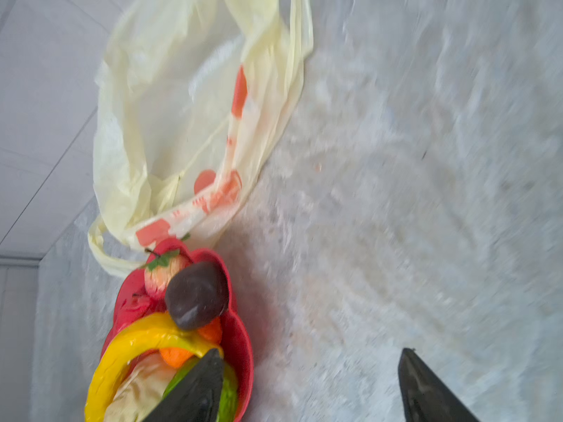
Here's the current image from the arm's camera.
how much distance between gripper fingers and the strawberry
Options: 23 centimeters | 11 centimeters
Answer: 23 centimeters
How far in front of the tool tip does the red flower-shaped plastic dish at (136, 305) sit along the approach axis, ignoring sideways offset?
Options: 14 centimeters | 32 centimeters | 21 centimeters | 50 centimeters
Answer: 14 centimeters
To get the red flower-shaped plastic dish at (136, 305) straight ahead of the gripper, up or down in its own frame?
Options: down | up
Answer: down
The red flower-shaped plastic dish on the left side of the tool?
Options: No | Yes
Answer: Yes
